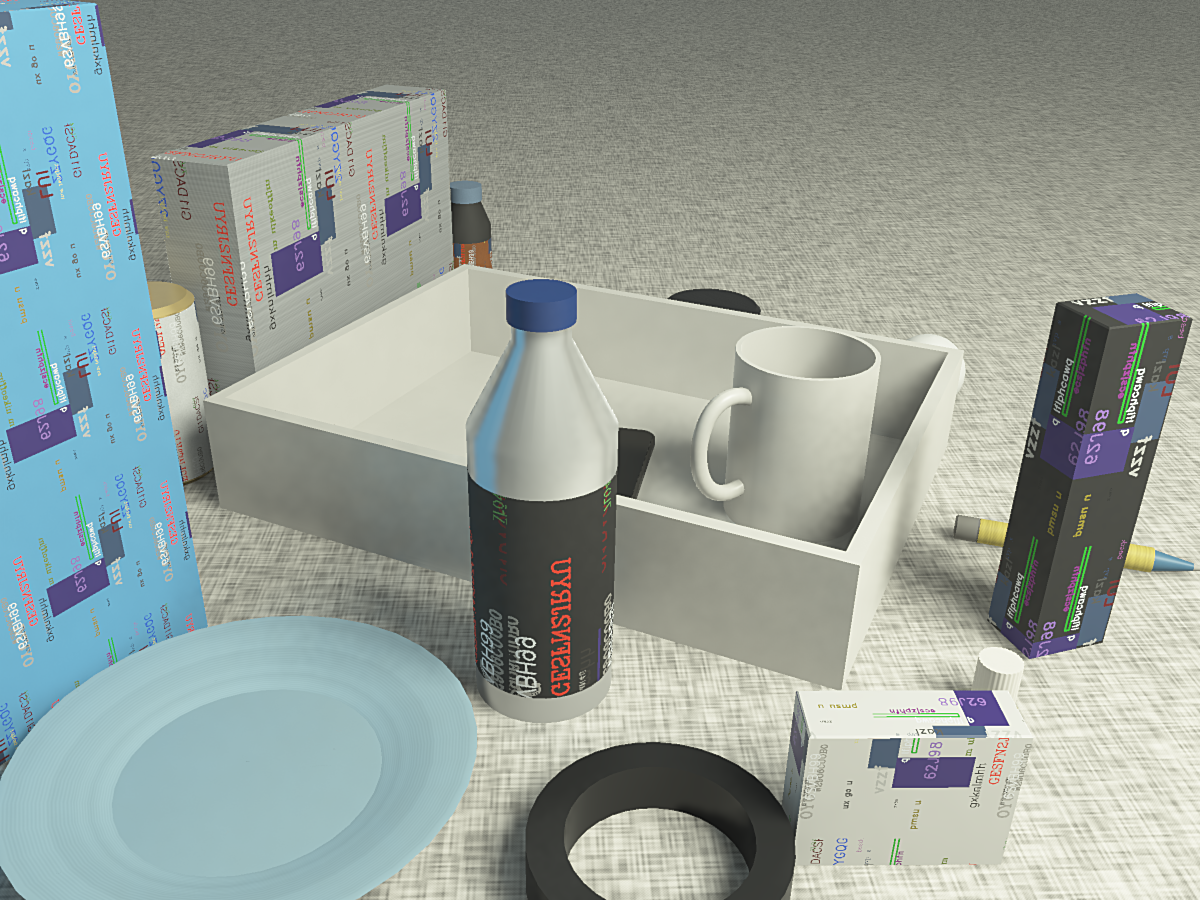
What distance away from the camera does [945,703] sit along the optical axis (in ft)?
1.454

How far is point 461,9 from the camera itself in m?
3.289

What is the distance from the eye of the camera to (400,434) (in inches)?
31.27

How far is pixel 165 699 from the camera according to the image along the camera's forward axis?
1.736ft

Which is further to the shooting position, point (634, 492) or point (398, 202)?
point (398, 202)

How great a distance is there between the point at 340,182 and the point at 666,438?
11.66 inches

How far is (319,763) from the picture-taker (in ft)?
1.637

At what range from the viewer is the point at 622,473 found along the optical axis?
0.731m

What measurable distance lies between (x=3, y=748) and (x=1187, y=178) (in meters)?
1.593

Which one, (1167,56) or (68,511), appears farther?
(1167,56)

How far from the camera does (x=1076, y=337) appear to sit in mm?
516

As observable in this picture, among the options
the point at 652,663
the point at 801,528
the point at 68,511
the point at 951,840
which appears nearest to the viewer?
the point at 951,840

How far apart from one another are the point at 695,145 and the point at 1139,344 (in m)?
1.249

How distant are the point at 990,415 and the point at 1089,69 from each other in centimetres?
195.1

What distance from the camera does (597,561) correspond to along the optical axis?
1.649 feet

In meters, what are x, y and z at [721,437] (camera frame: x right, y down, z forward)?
(0.087, -0.009, 0.799)

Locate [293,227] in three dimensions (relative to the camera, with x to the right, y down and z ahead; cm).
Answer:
(-20.6, -15.0, 74.8)

